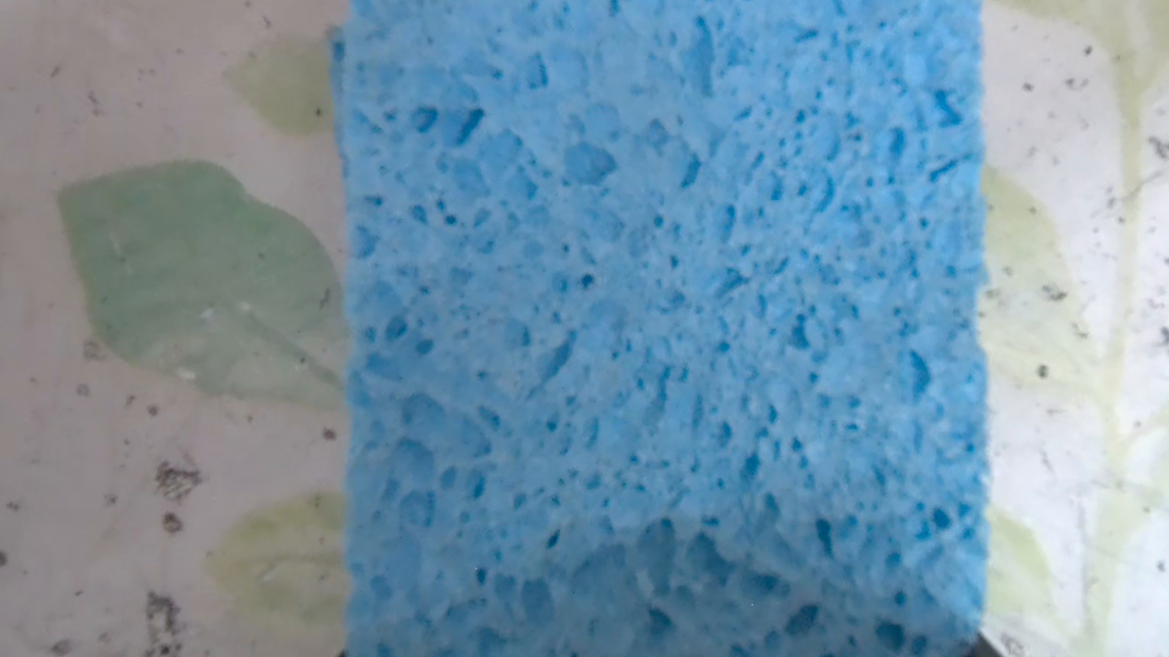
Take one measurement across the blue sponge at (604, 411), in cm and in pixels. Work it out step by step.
Actual size ~ 7.0 cm
Edges: (354, 415), (984, 407)
Size in the image = sqrt((984 - 354)**2 + (415 - 407)**2) = 630 px
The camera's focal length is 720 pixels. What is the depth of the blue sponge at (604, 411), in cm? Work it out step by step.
Distance = focal length * actual size / size in the image = 720 * 7.0 / 630 = 8.0 cm
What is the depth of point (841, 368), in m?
0.080
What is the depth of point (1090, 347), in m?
0.116
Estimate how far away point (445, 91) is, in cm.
8.0
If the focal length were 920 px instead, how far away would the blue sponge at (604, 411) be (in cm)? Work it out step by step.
Distance = focal length * actual size / size in the image = 920 * 7.0 / 630 = 10.2 cm
